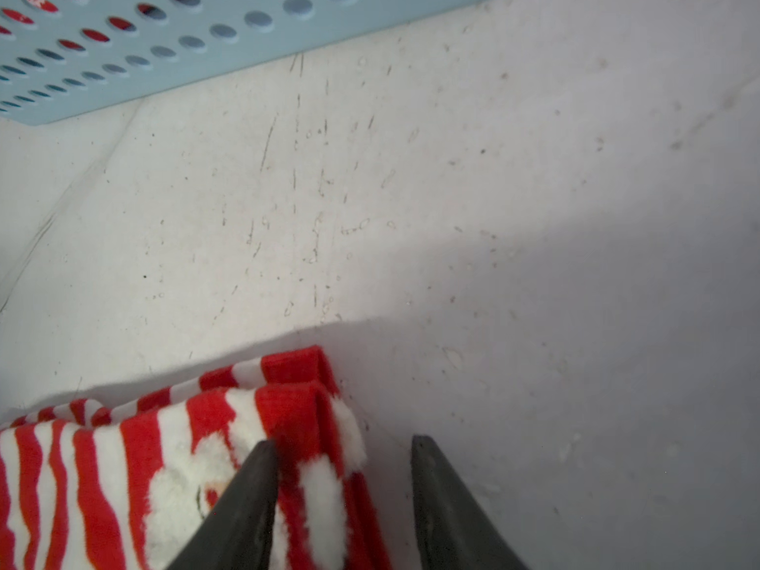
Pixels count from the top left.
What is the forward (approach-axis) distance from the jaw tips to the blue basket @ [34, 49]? The blue basket is 93 millimeters ahead.
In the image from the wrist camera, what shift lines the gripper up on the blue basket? 126 millimeters to the left and 102 millimeters up, roughly.
